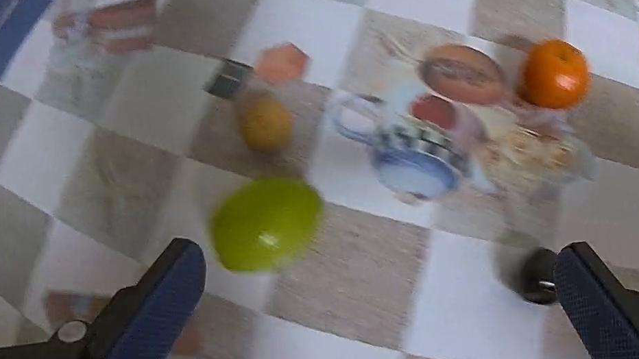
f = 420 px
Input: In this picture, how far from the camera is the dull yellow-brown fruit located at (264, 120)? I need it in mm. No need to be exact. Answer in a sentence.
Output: I'd estimate 197 millimeters.
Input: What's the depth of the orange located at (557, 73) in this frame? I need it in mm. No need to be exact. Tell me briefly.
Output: Roughly 211 millimeters.
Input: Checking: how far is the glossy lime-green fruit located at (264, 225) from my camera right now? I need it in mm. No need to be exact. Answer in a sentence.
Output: It's about 162 millimeters away.
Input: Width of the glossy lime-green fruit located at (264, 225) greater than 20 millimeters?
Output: yes
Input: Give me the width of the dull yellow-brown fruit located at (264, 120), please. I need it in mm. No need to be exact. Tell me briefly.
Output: About 27 millimeters.
